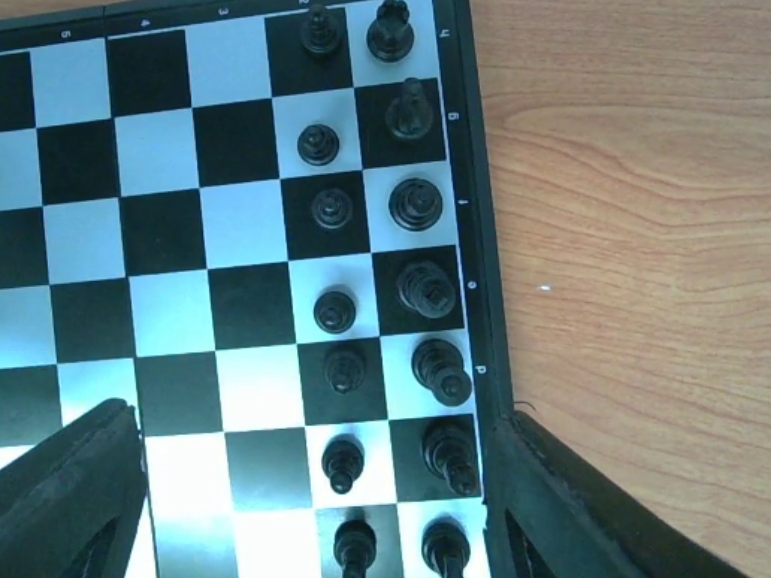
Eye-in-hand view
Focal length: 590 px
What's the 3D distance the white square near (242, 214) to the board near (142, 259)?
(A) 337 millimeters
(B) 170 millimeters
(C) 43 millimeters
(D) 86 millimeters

(C)

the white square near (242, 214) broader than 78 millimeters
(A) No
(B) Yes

(A)

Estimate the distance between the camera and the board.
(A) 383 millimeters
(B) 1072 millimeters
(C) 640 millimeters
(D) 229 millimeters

(D)

